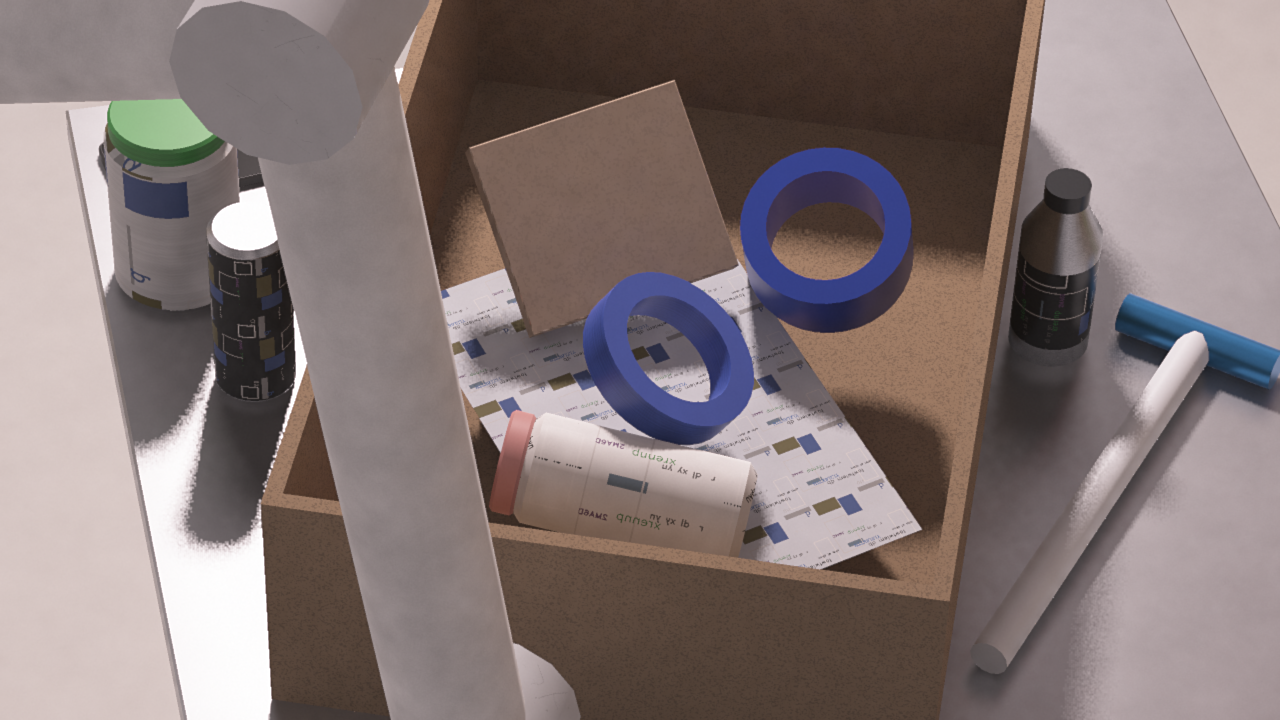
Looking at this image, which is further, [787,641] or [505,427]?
[505,427]

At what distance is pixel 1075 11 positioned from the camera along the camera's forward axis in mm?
3000

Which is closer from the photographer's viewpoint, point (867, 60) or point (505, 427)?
point (505, 427)

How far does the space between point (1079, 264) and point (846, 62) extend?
273 mm

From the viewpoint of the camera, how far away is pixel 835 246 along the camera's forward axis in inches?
110.53

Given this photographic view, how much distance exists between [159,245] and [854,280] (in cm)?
45.7

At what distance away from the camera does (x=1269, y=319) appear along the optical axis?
277.1cm

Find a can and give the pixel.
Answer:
(249, 305)

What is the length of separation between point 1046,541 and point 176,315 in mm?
600

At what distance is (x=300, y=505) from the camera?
2389 millimetres

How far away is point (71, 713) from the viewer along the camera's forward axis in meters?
3.710

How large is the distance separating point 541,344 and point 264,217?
19.3cm

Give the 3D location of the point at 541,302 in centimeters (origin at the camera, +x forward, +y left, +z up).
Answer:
(261.9, 6.2, 3.6)

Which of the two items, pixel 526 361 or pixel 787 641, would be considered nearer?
pixel 787 641

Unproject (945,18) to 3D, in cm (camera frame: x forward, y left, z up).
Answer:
(281.5, -20.8, 23.2)

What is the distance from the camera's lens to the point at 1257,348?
271.2cm

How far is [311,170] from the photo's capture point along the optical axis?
1.977 metres

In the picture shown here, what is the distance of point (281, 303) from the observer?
2.636 metres
